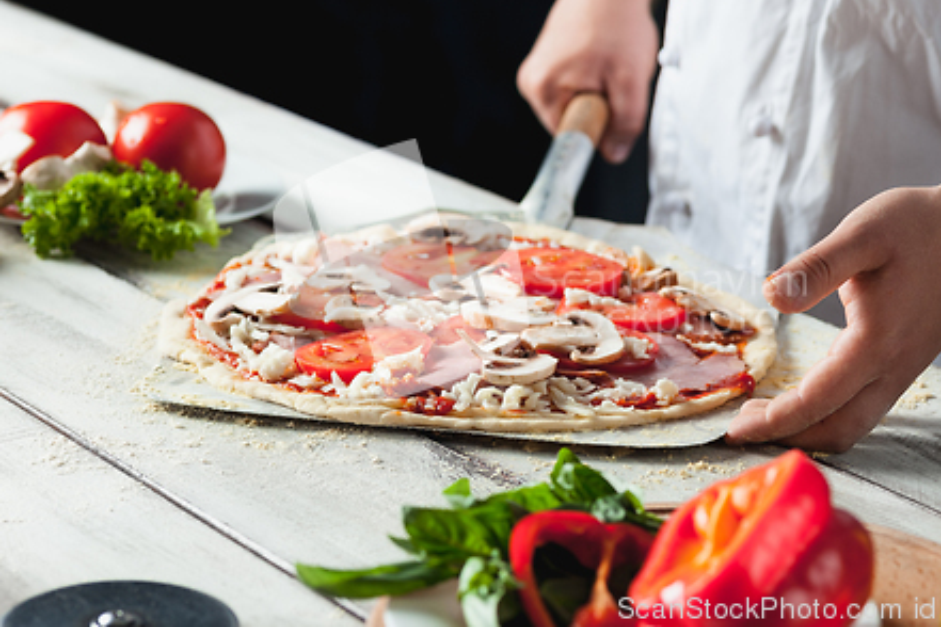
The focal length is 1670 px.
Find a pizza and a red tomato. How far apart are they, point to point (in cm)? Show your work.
Pizza: pixel (468, 329), depth ≈ 86.5 cm
Red tomato: pixel (359, 350), depth ≈ 84.0 cm
Gap in the image plane ≈ 5.5 cm
Depth gap = 86.5 - 84.0 = 2.5 cm
Total distance = √(gap in the image plane² + depth gap²) = √(5.5² + 2.5²) = 6.0 cm
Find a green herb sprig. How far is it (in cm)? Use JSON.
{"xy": [120, 212], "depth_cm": 98.1}
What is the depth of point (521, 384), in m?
0.811
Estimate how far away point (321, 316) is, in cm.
87.4
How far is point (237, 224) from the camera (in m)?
1.067
